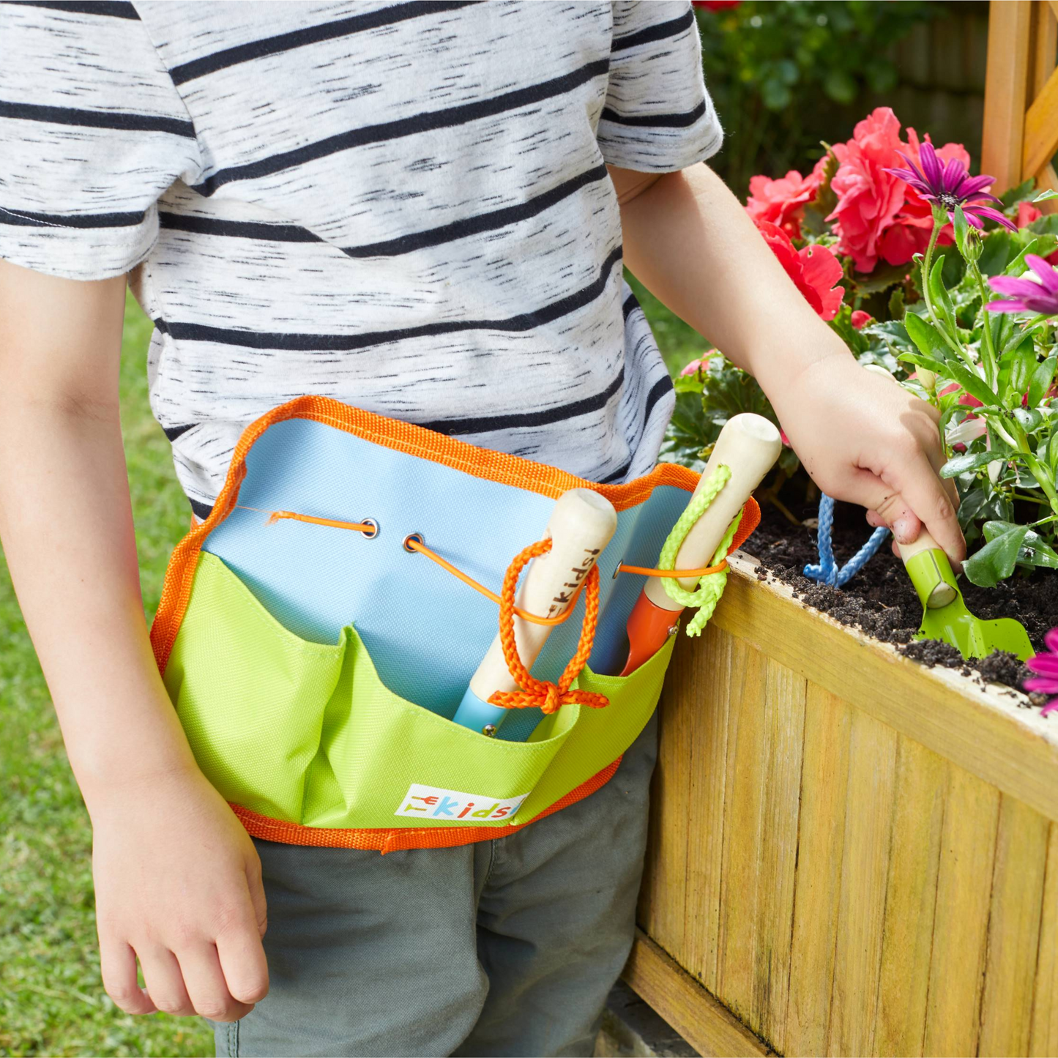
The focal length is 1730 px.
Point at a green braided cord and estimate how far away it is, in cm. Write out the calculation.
Pixel: (709, 580)
Edge pixels: (690, 635), (722, 463)
Size in pixels = √((722 - 690)² + (635 - 463)²) = 175 px
True size ≈ 8.6 cm
Depth = focal length · true size / size in pixels = 1730 · 8.6 / 175 = 85.0 cm
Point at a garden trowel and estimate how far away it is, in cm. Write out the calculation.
Pixel: (953, 606)
Edge pixels: (898, 545), (1022, 660)
Size in pixels = √((1022 - 898)² + (660 - 545)²) = 169 px
True size ≈ 8.5 cm
Depth = focal length · true size / size in pixels = 1730 · 8.5 / 169 = 87.0 cm
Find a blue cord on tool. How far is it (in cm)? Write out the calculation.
Pixel: (827, 550)
Edge pixels: (832, 496), (839, 587)
Size in pixels = √((839 - 832)² + (587 - 496)²) = 91 px
True size ≈ 4.8 cm
Depth = focal length · true size / size in pixels = 1730 · 4.8 / 91 = 91.3 cm
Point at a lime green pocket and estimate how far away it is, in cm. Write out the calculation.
Pixel: (368, 730)
Edge pixels: (169, 687), (601, 768)
Size in pixels = √((601 - 169)² + (768 - 687)²) = 440 px
True size ≈ 21.5 cm
Depth = focal length · true size / size in pixels = 1730 · 21.5 / 440 = 84.5 cm
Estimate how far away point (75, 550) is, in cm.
80.4
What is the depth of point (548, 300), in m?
0.865
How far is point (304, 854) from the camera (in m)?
0.890
